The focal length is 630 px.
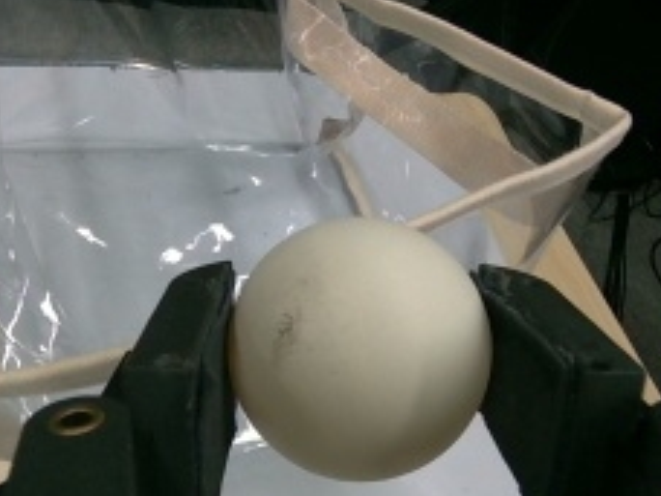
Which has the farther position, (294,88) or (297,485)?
(294,88)

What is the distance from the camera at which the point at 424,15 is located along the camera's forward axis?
9.34 inches

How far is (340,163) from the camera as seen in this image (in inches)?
17.58

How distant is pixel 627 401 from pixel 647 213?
169.6cm

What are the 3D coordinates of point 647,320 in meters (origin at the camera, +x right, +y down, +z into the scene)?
(0.682, 0.158, 1.377)

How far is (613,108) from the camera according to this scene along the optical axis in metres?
0.22

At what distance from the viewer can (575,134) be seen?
9.41 inches

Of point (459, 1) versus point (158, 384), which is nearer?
point (158, 384)

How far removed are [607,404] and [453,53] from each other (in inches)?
7.53

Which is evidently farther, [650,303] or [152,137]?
[650,303]

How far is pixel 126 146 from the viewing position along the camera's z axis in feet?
1.29

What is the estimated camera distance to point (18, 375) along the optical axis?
123 mm

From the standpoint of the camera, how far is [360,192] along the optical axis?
17.26 inches

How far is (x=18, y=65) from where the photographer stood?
0.40 m

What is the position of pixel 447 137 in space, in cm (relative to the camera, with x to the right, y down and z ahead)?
(5.1, -4.8, 28.3)

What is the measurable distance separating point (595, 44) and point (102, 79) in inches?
45.83

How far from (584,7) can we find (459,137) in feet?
3.71
